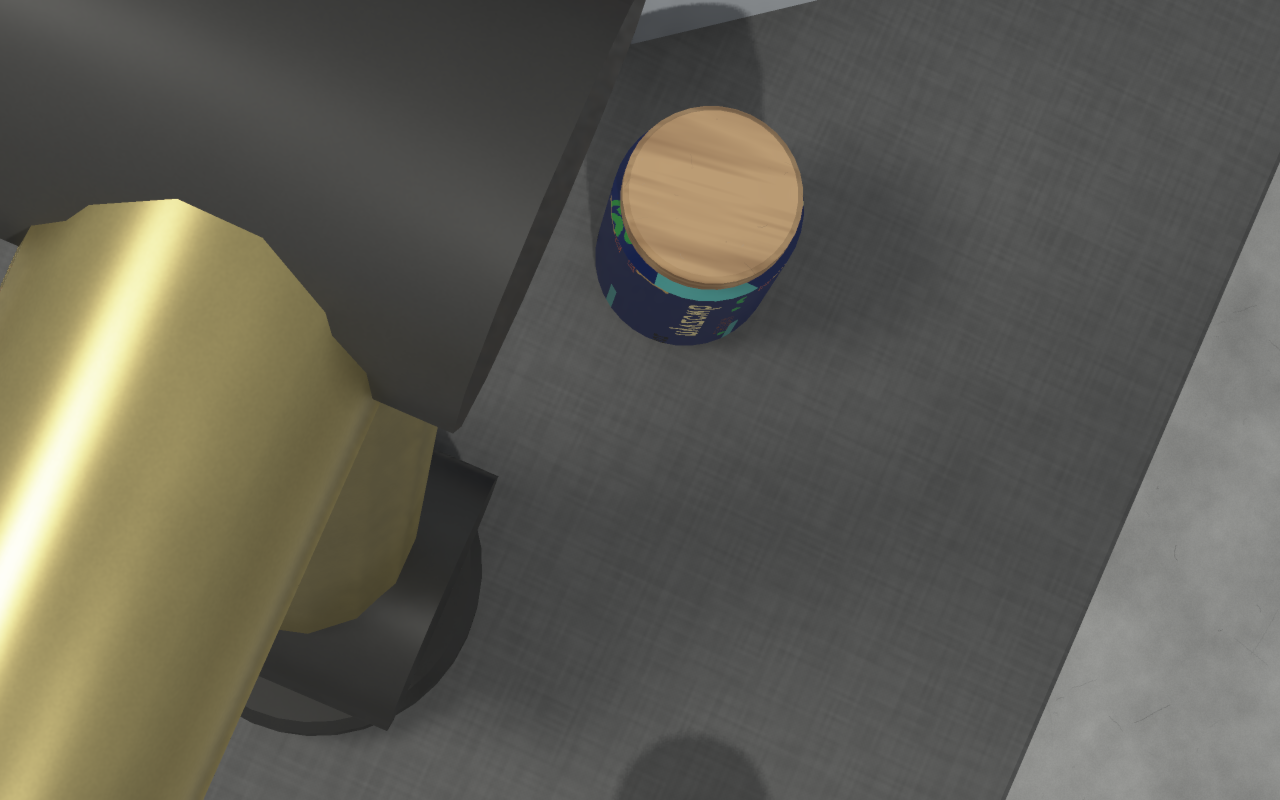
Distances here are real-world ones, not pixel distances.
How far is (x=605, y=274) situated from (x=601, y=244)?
0.046 ft

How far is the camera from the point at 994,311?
3.449ft

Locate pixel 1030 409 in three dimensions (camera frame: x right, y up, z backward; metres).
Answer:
(0.146, -0.004, -1.047)

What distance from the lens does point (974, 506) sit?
1.04 m

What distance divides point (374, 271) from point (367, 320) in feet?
0.04

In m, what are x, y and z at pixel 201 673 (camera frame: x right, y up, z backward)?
(-0.073, -0.046, -0.468)

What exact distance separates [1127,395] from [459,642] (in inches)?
10.60

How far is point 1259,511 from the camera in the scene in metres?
1.92

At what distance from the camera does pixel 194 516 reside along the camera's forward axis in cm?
46.0

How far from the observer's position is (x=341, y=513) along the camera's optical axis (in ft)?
2.27

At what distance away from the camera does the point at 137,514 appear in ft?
1.50

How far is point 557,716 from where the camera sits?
1017mm

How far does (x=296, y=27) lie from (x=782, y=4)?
24.45 inches

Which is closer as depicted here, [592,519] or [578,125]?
[578,125]

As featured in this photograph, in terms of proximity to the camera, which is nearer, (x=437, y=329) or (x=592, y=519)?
(x=437, y=329)

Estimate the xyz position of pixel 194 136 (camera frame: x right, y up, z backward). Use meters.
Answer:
(-0.072, 0.043, -0.453)

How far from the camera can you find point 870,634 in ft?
3.38

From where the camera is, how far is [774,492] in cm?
103.5

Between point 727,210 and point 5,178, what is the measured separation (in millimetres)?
484

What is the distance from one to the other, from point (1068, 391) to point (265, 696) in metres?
0.32
